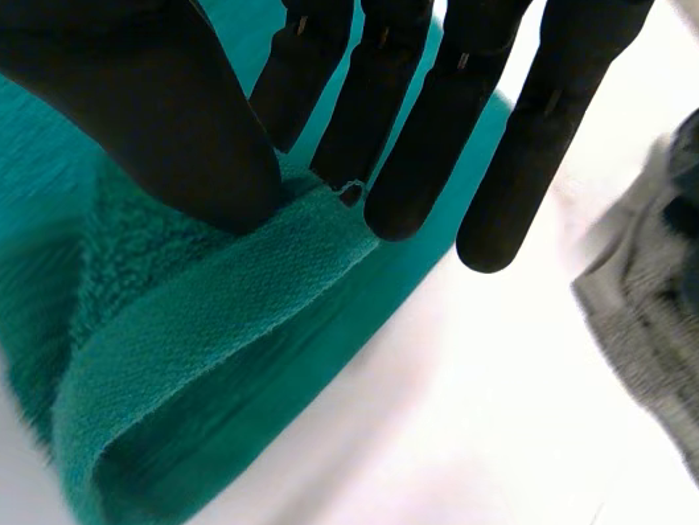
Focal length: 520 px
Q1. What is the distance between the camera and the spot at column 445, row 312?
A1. 225mm

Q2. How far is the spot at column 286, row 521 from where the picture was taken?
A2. 161mm

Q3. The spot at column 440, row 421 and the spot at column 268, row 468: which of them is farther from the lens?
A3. the spot at column 440, row 421

